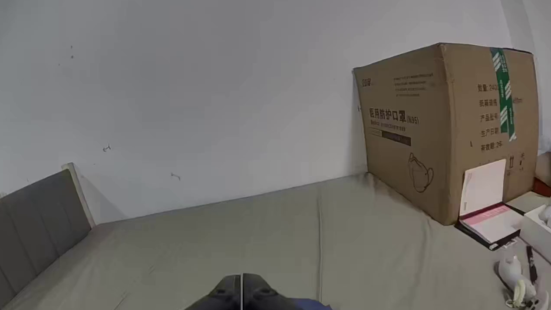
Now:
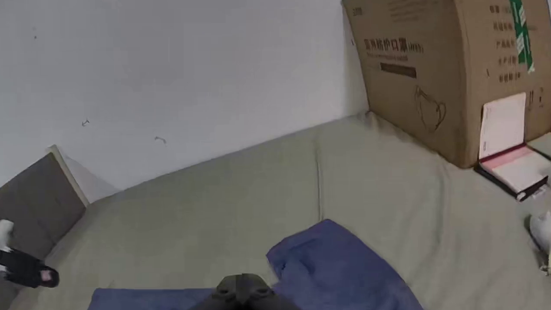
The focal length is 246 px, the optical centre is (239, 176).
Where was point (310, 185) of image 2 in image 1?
[311, 233]
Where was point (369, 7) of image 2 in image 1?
[377, 80]
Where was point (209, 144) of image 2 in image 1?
[220, 187]
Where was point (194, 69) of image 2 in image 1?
[216, 118]
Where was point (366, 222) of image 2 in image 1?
[358, 265]
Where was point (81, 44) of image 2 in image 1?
[115, 74]
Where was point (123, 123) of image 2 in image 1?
[143, 155]
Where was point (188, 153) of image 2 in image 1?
[199, 193]
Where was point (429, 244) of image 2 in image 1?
[409, 284]
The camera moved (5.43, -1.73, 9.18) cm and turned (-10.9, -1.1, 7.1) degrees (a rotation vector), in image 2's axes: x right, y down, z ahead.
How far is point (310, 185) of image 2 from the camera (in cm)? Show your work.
In image 1: (311, 233)
Lens distortion: small
With the camera's turn undone = (311, 233) rotated by (10.9, 1.1, -7.1) degrees = (318, 176)
Disparity in y = 176 - 185 = -9 px, too small to triangulate
Depth by eye: about 62.3 cm
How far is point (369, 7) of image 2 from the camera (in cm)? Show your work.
In image 1: (377, 80)
Lens distortion: too large to triangulate
Depth by eye: about 61.4 cm
